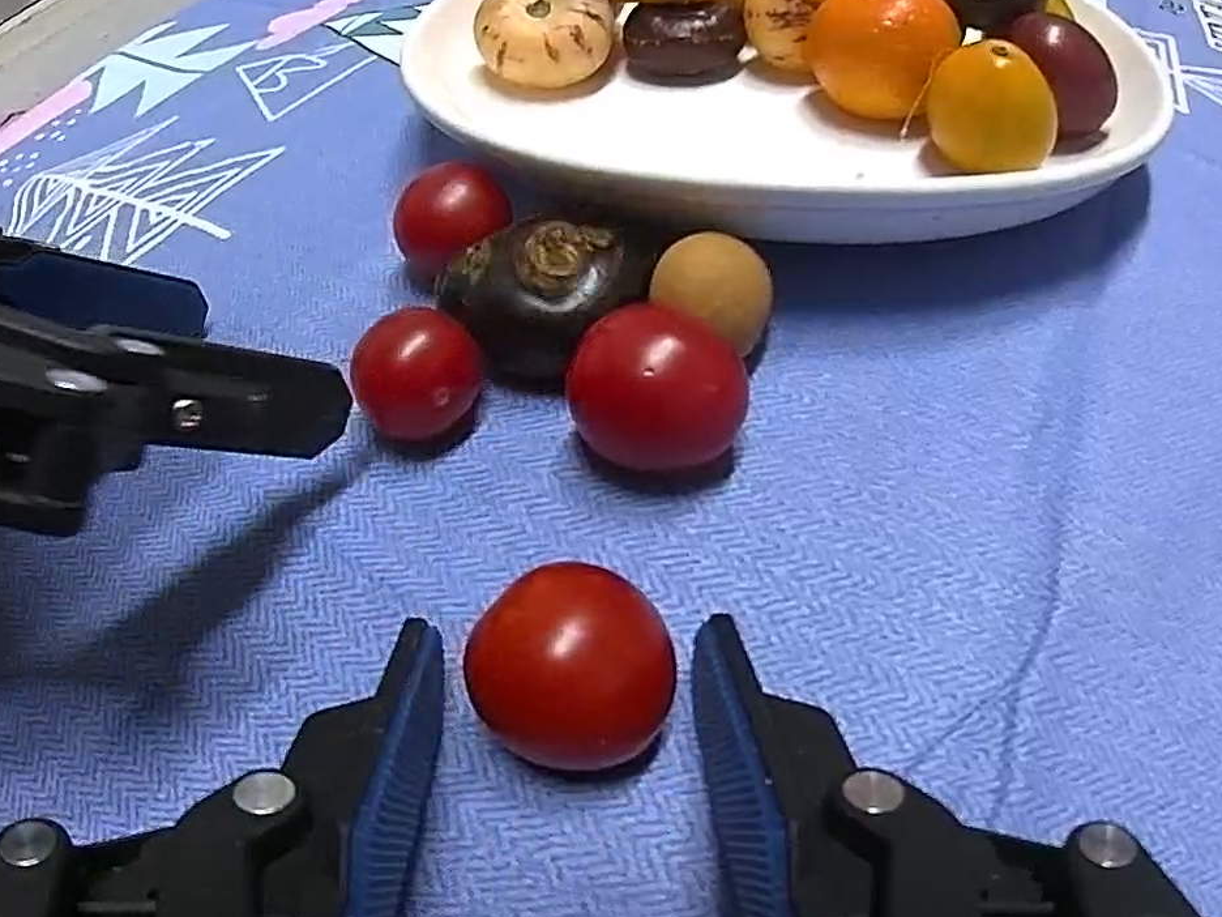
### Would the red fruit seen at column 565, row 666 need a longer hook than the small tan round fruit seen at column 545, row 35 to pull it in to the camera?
no

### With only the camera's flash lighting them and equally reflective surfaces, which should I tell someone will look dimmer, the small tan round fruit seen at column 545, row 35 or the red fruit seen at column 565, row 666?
the small tan round fruit

